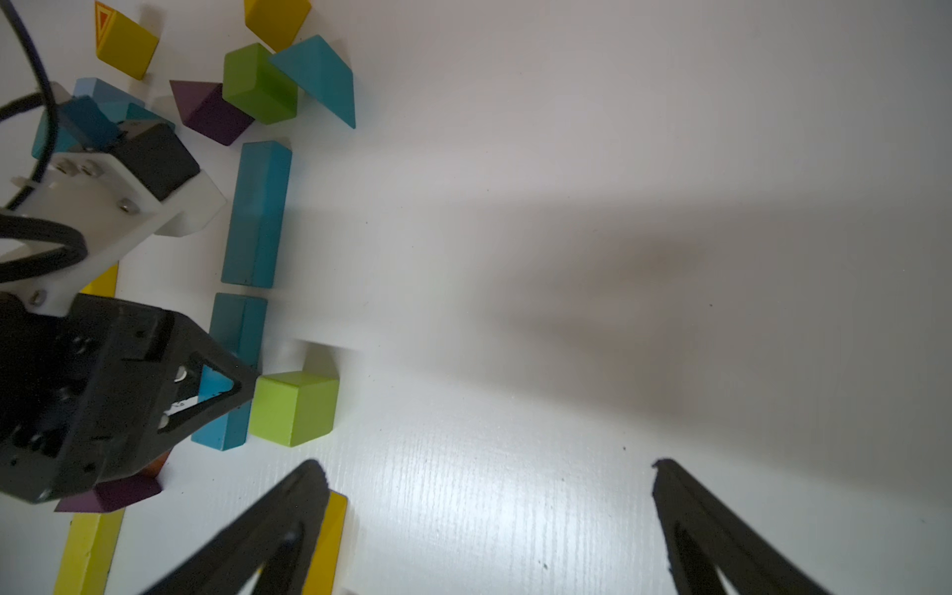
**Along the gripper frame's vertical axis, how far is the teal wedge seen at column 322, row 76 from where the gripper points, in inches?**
Up 4.2 in

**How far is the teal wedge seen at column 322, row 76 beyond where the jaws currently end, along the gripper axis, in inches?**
About 6.5 in

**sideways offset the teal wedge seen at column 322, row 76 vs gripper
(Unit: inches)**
Left 3.7 in

